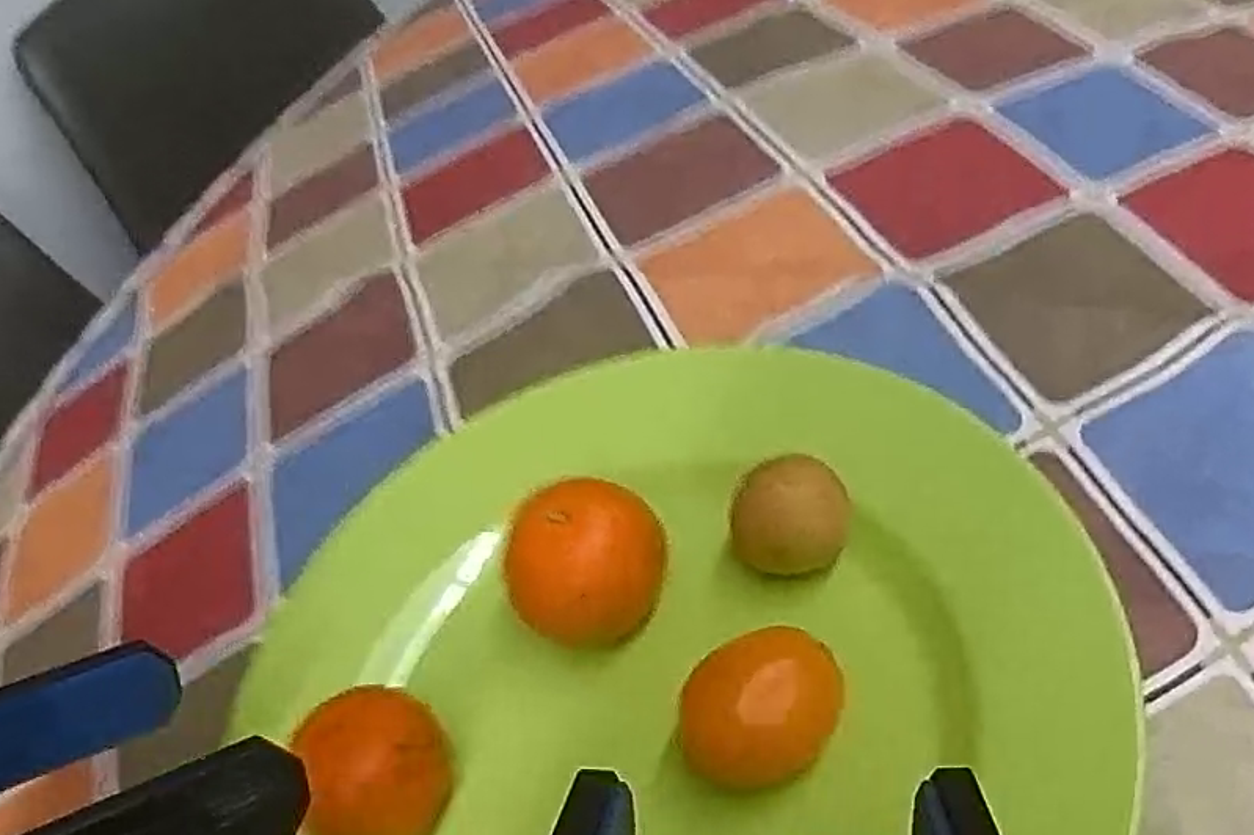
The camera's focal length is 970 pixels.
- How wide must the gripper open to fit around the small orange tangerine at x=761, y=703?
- 3.3 cm
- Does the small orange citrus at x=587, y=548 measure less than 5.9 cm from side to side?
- yes
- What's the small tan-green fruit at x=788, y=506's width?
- 2.8 cm
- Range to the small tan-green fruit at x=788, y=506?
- 21.9 cm
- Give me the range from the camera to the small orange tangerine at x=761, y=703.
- 19.1 cm
